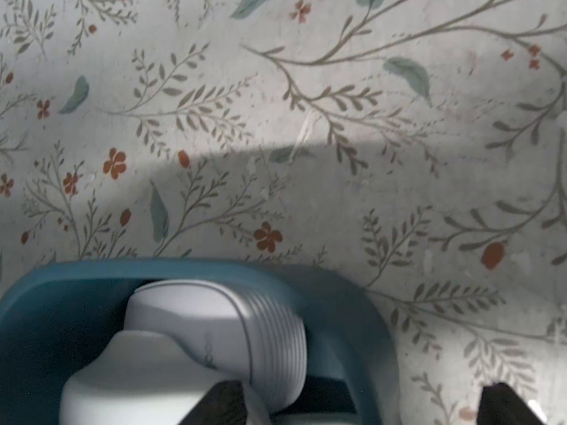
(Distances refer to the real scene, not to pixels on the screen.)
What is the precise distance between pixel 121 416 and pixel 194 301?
44 millimetres

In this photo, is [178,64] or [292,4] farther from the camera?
[178,64]

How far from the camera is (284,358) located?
153 mm

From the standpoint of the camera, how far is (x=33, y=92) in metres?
0.273

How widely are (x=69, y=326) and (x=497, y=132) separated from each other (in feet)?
0.620

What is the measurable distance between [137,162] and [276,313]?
0.410 ft

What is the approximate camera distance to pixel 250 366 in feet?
0.498

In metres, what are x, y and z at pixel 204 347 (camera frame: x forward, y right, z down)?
(0.161, -0.028, 0.049)

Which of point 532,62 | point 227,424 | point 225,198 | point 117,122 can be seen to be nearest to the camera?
point 227,424

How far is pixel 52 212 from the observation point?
0.263 metres

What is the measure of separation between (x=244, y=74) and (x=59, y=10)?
14.4cm

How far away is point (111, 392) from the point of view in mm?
164

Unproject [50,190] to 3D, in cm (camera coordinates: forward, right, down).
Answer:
(26.4, -13.5, -1.4)

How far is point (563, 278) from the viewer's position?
125 mm

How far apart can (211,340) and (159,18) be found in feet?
0.543

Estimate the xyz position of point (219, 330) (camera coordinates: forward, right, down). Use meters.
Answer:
(0.157, -0.022, 0.042)

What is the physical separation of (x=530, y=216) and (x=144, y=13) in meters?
0.225

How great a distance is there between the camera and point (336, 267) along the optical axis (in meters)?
0.172

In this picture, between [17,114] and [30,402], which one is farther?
[17,114]

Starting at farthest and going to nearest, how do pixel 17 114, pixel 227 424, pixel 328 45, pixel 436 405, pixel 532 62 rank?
pixel 17 114
pixel 328 45
pixel 436 405
pixel 532 62
pixel 227 424

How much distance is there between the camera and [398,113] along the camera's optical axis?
157 mm

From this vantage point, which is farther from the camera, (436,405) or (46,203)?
(46,203)

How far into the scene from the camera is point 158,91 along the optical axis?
22.3 centimetres
